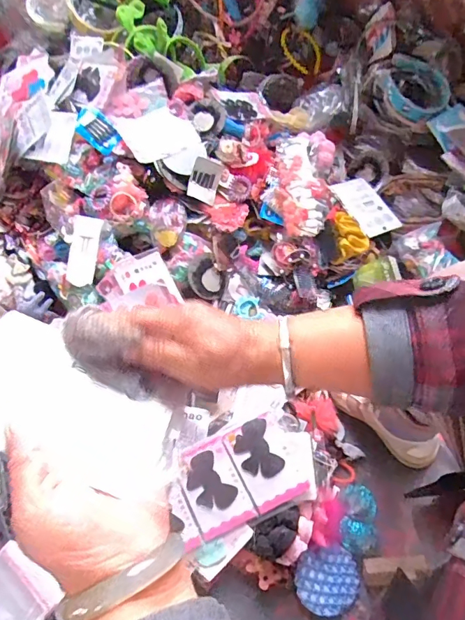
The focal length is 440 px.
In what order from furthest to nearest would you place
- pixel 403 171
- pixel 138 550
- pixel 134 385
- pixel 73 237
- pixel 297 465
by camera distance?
pixel 403 171 > pixel 73 237 > pixel 297 465 > pixel 134 385 > pixel 138 550

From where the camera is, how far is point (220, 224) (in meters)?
0.915

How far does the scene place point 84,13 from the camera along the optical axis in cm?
108.8

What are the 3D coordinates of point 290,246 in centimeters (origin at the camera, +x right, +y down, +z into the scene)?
(11.9, -13.0, 91.1)

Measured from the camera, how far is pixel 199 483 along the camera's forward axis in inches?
26.74

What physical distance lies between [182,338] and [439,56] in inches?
41.31

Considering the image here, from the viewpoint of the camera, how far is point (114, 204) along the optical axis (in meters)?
0.867

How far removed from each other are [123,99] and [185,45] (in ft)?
0.782

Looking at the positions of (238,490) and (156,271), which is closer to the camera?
(238,490)

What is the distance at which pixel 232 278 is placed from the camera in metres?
0.916

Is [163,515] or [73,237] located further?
[73,237]

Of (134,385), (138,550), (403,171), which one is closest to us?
(138,550)

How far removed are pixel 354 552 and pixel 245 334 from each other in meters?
0.549

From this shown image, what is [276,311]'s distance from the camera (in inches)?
34.32

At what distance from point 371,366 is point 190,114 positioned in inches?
31.46

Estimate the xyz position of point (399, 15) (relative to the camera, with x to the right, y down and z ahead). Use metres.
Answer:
(0.443, -0.784, 1.175)

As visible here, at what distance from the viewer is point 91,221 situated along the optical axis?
86.1cm

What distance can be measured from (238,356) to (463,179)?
0.831 m

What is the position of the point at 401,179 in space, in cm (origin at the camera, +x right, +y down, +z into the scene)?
(36.4, -28.0, 95.2)

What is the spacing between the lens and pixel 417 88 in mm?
998

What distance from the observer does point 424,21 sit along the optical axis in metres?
1.201

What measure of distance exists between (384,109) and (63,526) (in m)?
1.058
